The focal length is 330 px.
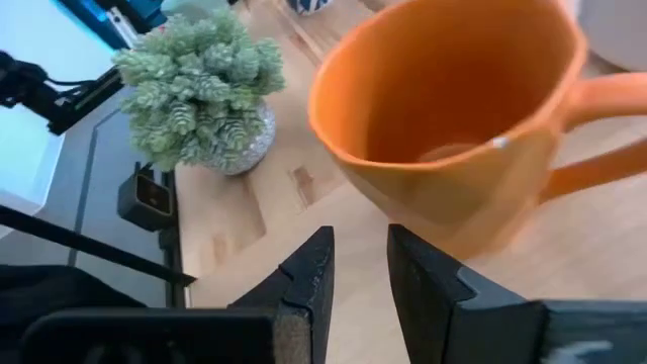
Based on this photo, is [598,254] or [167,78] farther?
[167,78]

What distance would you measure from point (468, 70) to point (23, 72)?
0.770 m

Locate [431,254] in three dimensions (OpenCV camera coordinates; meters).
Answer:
(0.025, 0.018, 0.081)

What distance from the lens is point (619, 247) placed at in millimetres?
143

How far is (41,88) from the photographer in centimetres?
61.9

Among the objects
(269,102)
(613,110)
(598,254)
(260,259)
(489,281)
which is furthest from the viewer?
(269,102)

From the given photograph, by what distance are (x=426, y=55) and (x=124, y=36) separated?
0.628 meters

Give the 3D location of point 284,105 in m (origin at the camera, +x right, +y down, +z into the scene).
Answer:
(-0.052, -0.089, 0.382)

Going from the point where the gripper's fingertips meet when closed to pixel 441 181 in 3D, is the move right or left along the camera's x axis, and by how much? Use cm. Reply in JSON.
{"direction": "right", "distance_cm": 2.0}

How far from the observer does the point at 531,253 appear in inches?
6.14

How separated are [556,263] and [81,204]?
2.676 m

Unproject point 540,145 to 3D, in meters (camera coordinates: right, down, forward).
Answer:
(0.058, -0.010, 0.089)

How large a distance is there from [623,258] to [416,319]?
0.122 metres

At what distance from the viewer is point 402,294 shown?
3.41 inches

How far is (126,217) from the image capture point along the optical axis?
32.0 cm

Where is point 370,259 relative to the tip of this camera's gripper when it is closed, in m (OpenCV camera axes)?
(0.013, 0.026, 0.081)

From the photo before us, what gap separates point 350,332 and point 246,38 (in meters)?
0.240

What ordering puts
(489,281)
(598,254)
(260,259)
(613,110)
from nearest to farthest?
(489,281), (613,110), (598,254), (260,259)

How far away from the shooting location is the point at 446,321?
0.205 ft

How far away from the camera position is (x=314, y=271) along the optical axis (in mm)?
72

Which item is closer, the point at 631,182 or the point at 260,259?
the point at 631,182

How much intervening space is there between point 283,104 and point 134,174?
0.582ft

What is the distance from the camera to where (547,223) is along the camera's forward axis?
0.159 m

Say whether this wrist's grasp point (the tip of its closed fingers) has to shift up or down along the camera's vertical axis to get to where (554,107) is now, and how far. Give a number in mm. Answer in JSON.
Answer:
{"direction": "up", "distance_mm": 37}

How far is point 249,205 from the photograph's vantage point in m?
0.321

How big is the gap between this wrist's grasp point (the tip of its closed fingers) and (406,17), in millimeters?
90

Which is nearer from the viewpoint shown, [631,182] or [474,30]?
[474,30]
